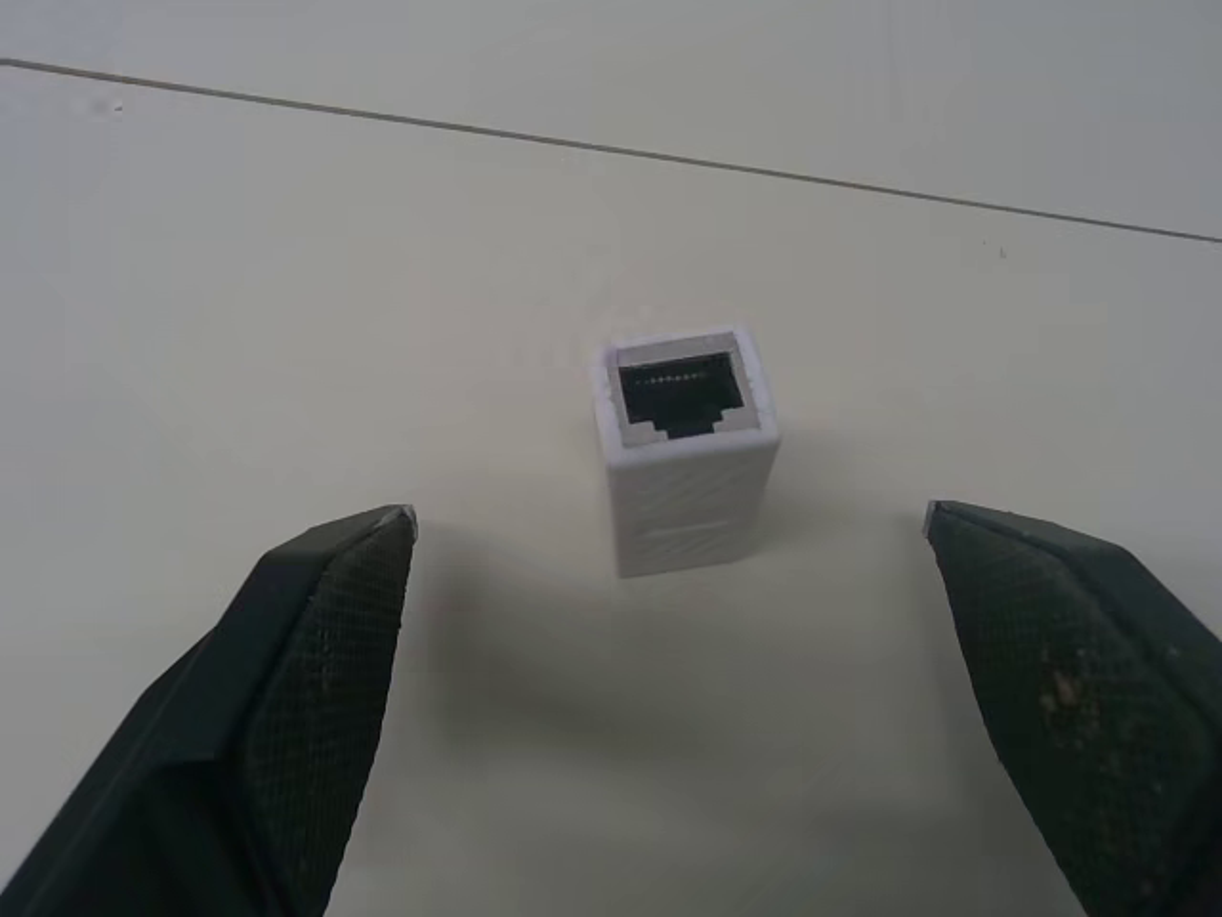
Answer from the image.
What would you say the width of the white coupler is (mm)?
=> Best guess: 21 mm.
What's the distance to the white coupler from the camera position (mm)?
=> 89 mm.
